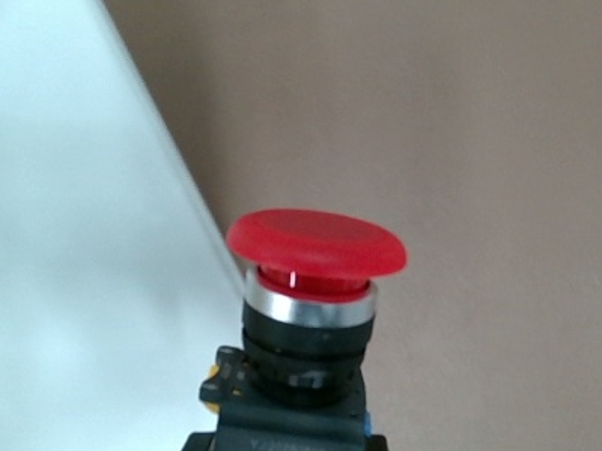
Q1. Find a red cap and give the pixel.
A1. x=315, y=244

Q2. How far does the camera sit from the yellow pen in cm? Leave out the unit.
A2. Yellow pen not visible

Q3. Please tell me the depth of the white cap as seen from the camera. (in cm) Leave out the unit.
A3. Not in view

